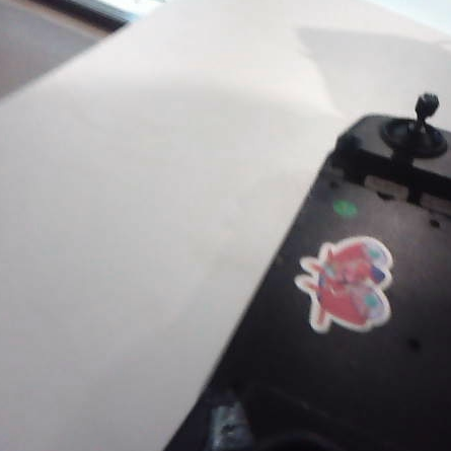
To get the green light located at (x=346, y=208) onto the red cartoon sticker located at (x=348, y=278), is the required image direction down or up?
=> Down.
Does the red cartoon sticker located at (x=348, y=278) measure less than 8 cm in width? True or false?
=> True.
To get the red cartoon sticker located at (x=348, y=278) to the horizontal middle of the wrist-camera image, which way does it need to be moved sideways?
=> Left.
